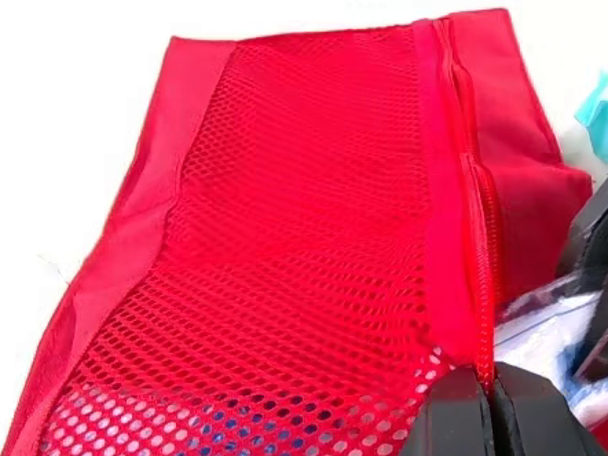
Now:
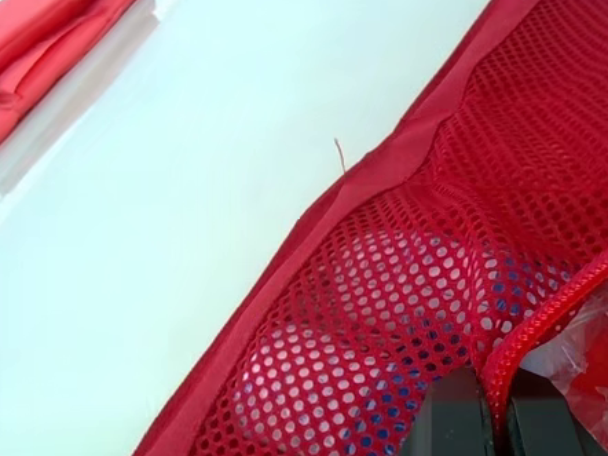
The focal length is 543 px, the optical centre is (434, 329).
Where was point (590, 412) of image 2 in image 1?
out of view
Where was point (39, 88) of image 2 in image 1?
out of view
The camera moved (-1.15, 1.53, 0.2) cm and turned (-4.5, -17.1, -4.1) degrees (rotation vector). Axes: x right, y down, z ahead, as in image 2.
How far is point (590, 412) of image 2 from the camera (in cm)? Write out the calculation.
Same point in image 1: out of view, so can't triangulate
Depth by eye ≈ 11.0 cm
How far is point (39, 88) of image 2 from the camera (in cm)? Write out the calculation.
Same point in image 1: out of view, so can't triangulate
Depth by eye ≈ 41.0 cm
